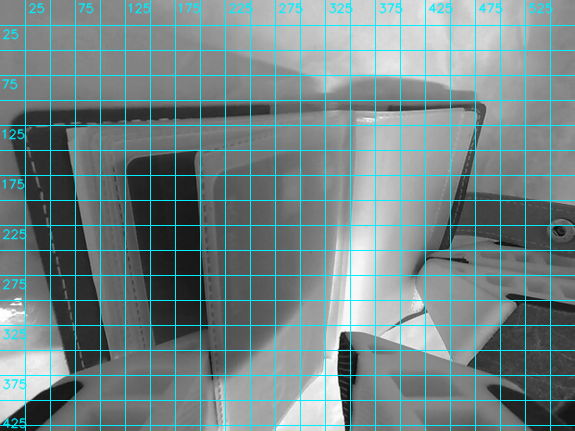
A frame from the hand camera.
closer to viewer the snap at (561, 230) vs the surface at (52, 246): The surface at (52, 246).
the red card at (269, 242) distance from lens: 8.2 centimetres.
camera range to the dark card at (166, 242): 8.2 centimetres.
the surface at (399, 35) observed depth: 11.5 centimetres.
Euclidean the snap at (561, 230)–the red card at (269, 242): 12.2 centimetres.
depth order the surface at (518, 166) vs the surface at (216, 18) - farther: The surface at (518, 166).
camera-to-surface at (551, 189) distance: 21.8 centimetres.
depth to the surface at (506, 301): 12.0 centimetres.
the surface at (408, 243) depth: 14.2 centimetres.
